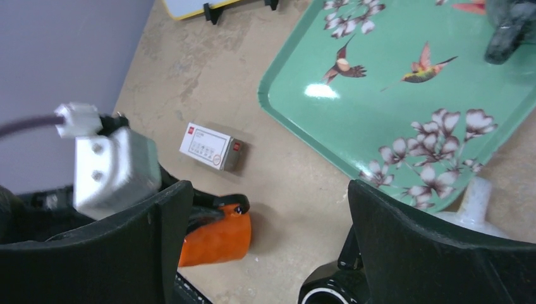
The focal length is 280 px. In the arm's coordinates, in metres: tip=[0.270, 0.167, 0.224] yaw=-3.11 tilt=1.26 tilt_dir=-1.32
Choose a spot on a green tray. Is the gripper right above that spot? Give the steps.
Green tray: pixel (410, 136)
Where the gripper would land: (373, 213)
Error right in the picture ≈ 0.051 m
Error up in the picture ≈ 0.082 m
Picture right, in the arm's axes = (cos(yaw), sin(yaw)) = (cos(-3.11), sin(-3.11)) = (-1.000, -0.032)
Picture up, in the arm's axes = (-sin(yaw), cos(yaw)) = (0.032, -1.000)
Move = error right × picture right + error up × picture up = 0.051 × (-1.000, -0.032) + 0.082 × (0.032, -1.000) = (-0.048, -0.084) m
Target = tip + move = (0.270, 0.167) + (-0.048, -0.084) = (0.222, 0.083) m
Distance to move = √((-0.048)² + (-0.084)²) = 0.097 m
Lined up (within 0.02 m)? 0.097 ≥ 0.02, so no
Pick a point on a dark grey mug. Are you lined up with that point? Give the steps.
Dark grey mug: pixel (511, 14)
Where the gripper would land: (373, 213)
Error right in the picture ≈ 0.144 m
Error up in the picture ≈ 0.142 m
Picture right, in the arm's axes = (cos(yaw), sin(yaw)) = (cos(-3.11), sin(-3.11)) = (-1.000, -0.032)
Picture up, in the arm's axes = (-sin(yaw), cos(yaw)) = (0.032, -1.000)
Move = error right × picture right + error up × picture up = 0.144 × (-1.000, -0.032) + 0.142 × (0.032, -1.000) = (-0.139, -0.147) m
Target = tip + move = (0.270, 0.167) + (-0.139, -0.147) = (0.131, 0.020) m
Distance to move = √((-0.139)² + (-0.147)²) = 0.202 m
Lined up (within 0.02 m)? 0.202 ≥ 0.02, so no
